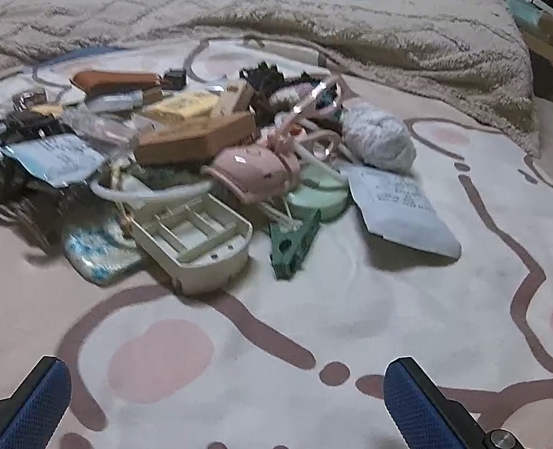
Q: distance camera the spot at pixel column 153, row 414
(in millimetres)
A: 124 millimetres
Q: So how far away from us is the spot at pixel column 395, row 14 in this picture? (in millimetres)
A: 459 millimetres
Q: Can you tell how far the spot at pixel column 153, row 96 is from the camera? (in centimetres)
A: 36.3 centimetres
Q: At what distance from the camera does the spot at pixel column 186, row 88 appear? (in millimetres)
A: 410 millimetres
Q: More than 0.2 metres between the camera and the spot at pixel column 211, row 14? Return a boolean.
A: true
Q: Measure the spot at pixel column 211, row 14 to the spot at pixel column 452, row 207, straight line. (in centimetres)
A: 46.6 centimetres
